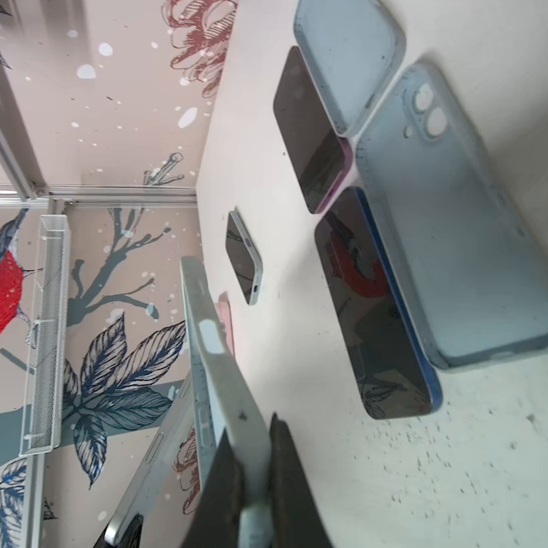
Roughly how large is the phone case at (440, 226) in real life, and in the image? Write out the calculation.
True size ≈ 15.5 cm
Endpoints: (375, 112), (514, 356)
Apparent size = √((514 - 375)² + (356 - 112)²) = 281 px
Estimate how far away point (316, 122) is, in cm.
29.6
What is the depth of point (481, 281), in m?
0.165
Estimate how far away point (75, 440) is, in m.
0.711
